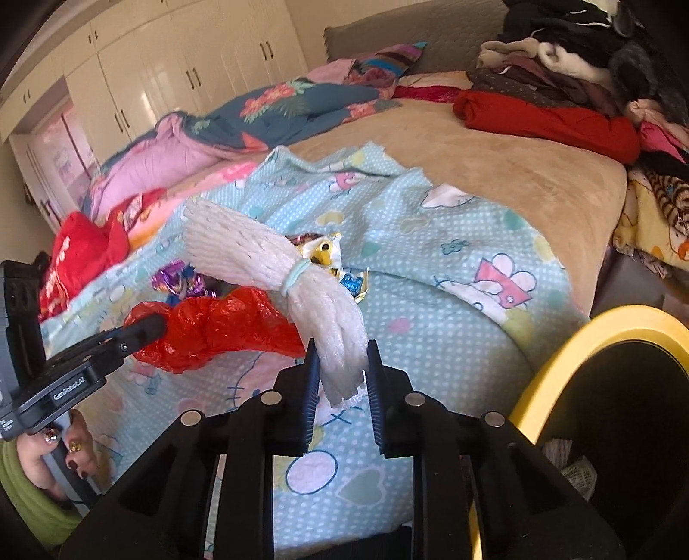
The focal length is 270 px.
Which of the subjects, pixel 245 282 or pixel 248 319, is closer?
pixel 245 282

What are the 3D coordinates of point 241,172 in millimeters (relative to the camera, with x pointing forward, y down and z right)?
(536, -250, -230)

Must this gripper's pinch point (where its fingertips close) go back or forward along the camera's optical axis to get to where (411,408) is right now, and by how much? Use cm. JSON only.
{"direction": "back", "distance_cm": 5.8}

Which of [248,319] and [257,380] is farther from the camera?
[257,380]

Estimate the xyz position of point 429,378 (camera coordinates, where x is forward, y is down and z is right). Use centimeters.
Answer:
(15.9, 6.2, 5.7)

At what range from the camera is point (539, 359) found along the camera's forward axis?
15.1 centimetres

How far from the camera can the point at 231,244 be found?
5.10 inches

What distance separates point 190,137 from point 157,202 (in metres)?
0.612

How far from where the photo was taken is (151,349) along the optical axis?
153 millimetres

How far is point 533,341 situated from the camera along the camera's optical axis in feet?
0.511

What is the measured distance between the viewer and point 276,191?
1.271 ft

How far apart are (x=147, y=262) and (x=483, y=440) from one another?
49.7 centimetres

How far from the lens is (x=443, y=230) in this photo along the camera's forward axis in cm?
24.1

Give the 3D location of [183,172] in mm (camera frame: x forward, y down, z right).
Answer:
(898, -466, -671)

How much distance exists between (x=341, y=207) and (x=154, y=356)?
0.259m

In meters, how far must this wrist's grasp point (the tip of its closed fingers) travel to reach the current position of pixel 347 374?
0.018

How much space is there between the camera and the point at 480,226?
0.220 m

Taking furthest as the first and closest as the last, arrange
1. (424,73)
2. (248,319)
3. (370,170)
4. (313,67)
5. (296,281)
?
(313,67)
(424,73)
(370,170)
(248,319)
(296,281)

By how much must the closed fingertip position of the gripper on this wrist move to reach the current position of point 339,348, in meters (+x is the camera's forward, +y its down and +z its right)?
(-0.018, -0.008, -0.003)

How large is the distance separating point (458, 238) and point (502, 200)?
0.416 ft

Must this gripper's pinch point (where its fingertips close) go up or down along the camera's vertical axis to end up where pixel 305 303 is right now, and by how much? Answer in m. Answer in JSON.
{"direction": "up", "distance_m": 0.027}

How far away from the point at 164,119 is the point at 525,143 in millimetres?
1397

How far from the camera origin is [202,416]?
0.216 ft

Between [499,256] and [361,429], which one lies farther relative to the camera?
[499,256]

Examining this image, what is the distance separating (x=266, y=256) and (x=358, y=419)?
11.3 centimetres

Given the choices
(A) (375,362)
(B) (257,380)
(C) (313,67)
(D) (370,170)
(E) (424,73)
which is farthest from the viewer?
(C) (313,67)

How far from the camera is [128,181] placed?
0.793m
